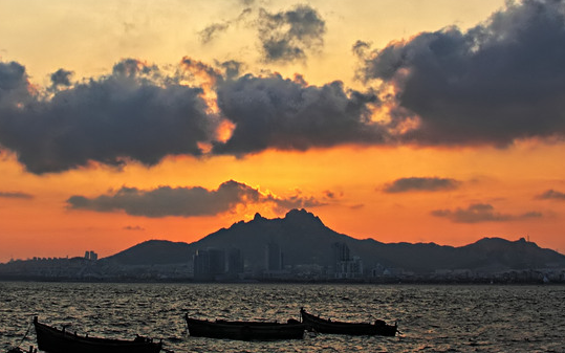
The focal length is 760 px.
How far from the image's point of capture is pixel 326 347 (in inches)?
2911

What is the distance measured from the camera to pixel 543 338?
267 ft

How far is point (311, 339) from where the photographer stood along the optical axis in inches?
3248

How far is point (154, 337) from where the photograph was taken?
80535 millimetres

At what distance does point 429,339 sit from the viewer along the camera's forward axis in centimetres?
8195

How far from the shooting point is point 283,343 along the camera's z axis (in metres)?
77.6

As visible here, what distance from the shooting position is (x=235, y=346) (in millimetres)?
73644

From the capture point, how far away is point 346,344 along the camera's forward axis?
7756cm

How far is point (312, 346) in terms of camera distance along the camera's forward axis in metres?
75.0
